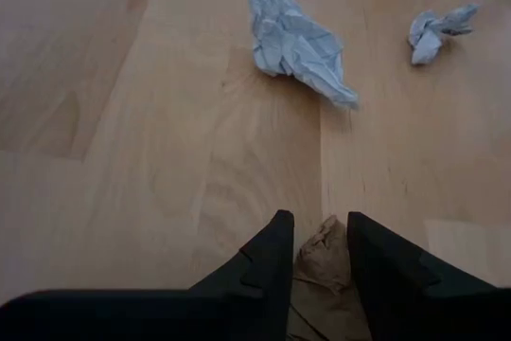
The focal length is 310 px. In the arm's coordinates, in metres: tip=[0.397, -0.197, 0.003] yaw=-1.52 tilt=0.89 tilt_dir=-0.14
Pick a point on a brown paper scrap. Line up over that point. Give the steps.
Brown paper scrap: pixel (323, 260)
Going straight down, the gripper lands at: (320, 228)
Offset right in the image: about 0.000 m
Offset up in the image: about -0.011 m
Image right, in the arm's axes = (cos(yaw), sin(yaw)) = (cos(-1.52), sin(-1.52)) = (0.051, -0.999)
Image up, in the arm's axes = (-sin(yaw), cos(yaw)) = (0.999, 0.051)
Move = offset right * image right + offset up * image up = 0.000 * (0.051, -0.999) + (-0.011) * (0.999, 0.051) = (-0.011, -0.001) m
Target = tip + move = (0.397, -0.197) + (-0.011, -0.001) = (0.386, -0.198) m
Distance to move = sqrt((-0.011)^2 + (-0.001)^2) = 0.011 m
Lined up before the move (within 0.02 m)? 0.011 < 0.02, so yes
